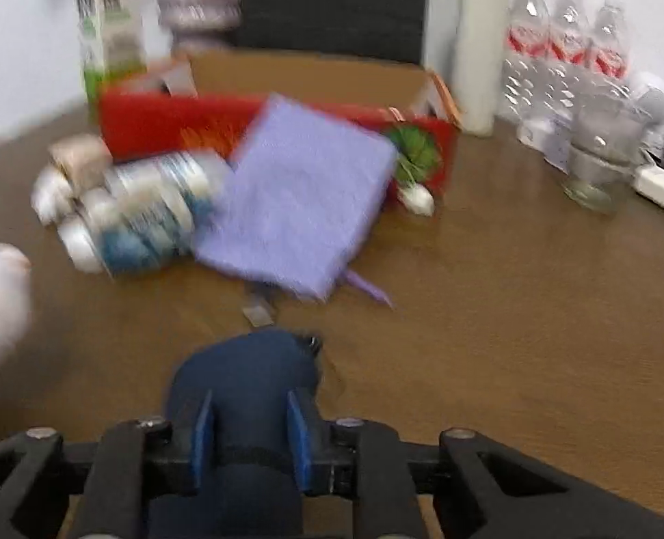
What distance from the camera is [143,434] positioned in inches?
3.42

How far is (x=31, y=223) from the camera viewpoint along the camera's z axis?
0.36 meters

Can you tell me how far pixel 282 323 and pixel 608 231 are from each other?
33.5cm

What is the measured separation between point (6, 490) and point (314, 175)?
0.30m

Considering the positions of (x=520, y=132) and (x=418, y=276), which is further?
(x=520, y=132)

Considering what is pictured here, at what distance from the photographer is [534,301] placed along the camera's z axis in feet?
1.07

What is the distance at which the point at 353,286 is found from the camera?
322mm

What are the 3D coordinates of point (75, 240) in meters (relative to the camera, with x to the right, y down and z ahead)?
(-0.170, -0.020, 0.308)

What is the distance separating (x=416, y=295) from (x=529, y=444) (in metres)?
0.12

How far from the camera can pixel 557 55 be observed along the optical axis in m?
0.63

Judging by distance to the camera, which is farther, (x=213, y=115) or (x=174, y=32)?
(x=174, y=32)

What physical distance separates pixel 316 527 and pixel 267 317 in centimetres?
12.9

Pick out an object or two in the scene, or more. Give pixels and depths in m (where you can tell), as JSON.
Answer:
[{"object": "lilac fabric pouch", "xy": [303, 217], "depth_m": 0.331}, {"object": "dark blue zip pouch", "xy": [249, 388]}, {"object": "glass", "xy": [598, 162]}, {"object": "white flask", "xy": [481, 46], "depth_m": 0.563}]

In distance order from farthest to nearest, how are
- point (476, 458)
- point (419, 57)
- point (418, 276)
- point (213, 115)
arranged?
point (419, 57), point (213, 115), point (418, 276), point (476, 458)

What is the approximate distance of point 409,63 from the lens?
2.055 ft

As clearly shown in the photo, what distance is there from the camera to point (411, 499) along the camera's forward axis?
70 millimetres

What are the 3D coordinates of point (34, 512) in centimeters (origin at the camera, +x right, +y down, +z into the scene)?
(-4.5, 3.8, 6.2)

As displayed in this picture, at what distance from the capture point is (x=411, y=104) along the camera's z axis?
61.7cm
